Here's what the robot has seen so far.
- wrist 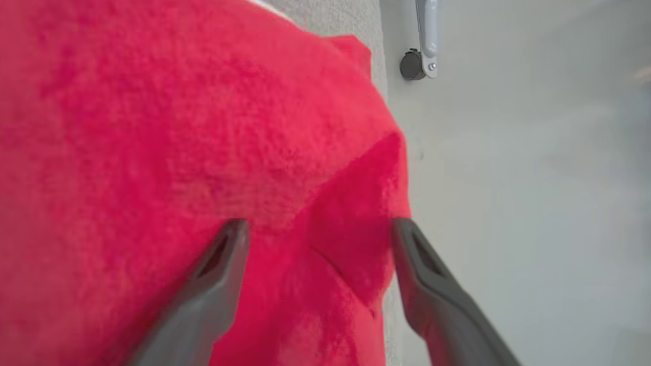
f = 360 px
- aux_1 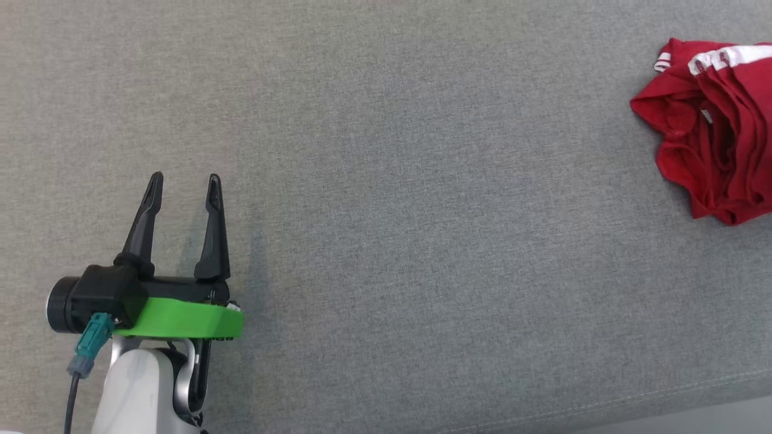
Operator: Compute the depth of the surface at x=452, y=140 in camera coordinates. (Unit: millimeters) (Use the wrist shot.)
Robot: 860
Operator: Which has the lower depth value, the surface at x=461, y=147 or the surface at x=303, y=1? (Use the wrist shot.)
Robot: surface at x=303, y=1
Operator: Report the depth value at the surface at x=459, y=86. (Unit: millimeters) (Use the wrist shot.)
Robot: 900
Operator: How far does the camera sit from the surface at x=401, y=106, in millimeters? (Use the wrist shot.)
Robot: 790
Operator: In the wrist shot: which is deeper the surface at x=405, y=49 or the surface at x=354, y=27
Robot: surface at x=405, y=49
